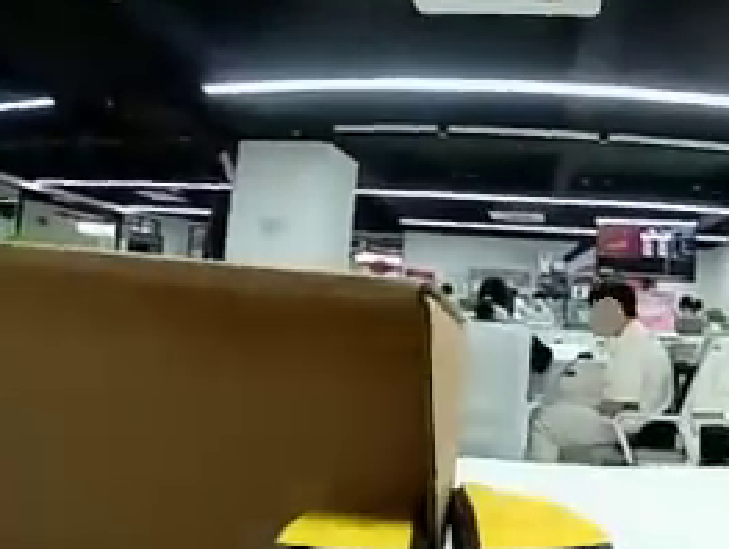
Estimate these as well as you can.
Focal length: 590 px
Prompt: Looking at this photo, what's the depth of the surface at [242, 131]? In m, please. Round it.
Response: 4.8 metres

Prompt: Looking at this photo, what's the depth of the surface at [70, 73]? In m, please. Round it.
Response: 3.8 metres

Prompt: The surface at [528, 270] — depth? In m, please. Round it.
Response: 4.4 metres

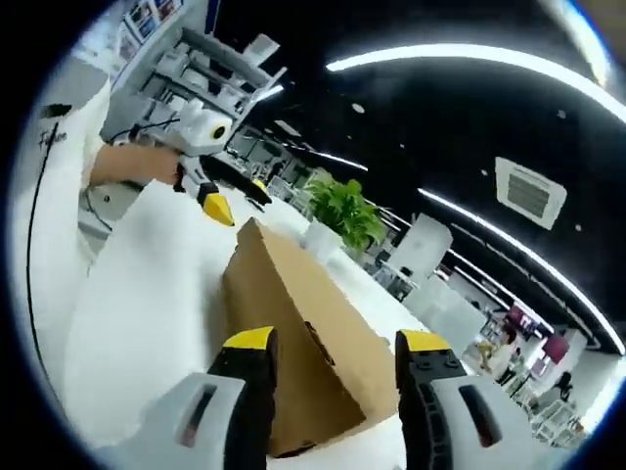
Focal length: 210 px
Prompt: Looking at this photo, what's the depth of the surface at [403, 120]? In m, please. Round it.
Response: 2.4 metres

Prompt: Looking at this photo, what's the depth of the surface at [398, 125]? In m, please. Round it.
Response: 2.6 metres

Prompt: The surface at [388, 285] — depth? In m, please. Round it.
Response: 3.9 metres

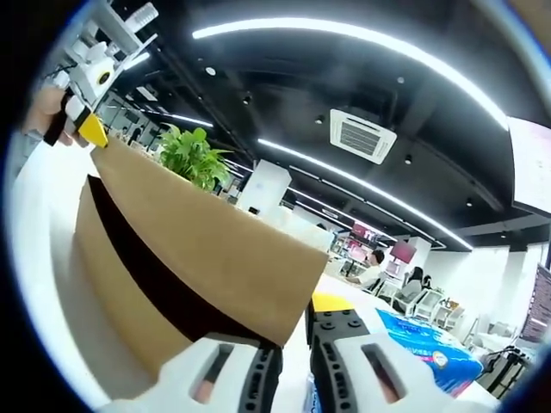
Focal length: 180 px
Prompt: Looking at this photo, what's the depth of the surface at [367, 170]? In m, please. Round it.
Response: 3.3 metres

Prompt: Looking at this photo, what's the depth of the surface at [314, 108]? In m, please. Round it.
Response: 2.4 metres

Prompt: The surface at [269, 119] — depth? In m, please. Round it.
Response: 3.2 metres

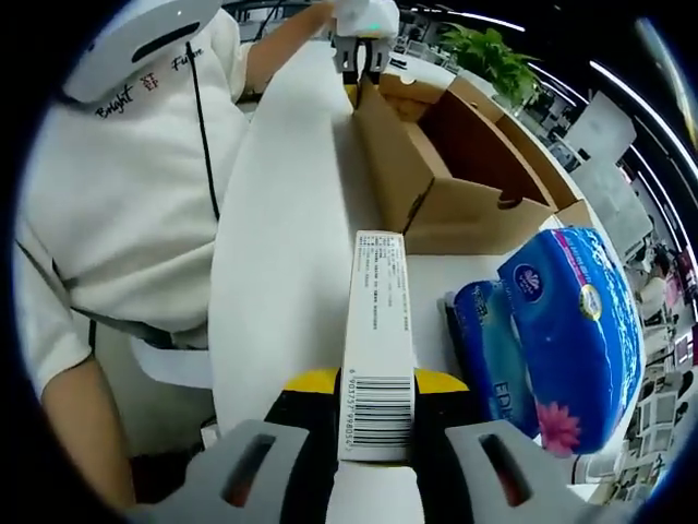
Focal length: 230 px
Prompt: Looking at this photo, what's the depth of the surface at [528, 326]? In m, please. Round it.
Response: 0.1 metres

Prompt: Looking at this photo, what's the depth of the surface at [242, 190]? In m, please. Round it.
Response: 0.2 metres

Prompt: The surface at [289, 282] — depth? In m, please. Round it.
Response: 0.2 metres

